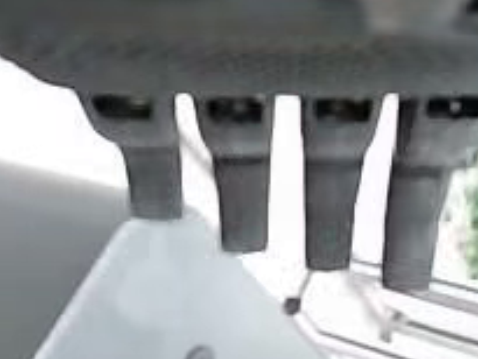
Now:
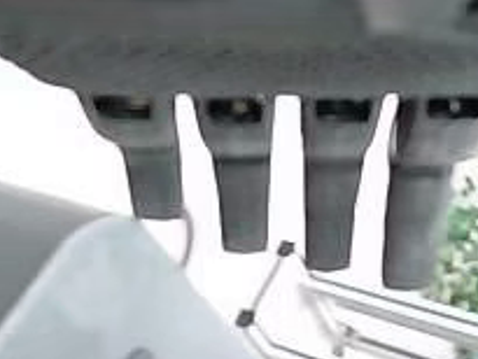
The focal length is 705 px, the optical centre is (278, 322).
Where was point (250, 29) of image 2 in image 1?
on the gripper
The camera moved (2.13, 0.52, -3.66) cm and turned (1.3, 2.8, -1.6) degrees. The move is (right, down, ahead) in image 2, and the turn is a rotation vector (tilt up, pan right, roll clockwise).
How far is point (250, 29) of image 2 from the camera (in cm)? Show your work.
In image 1: it moves with the camera, so can't triangulate
Depth ≈ 6.2 cm
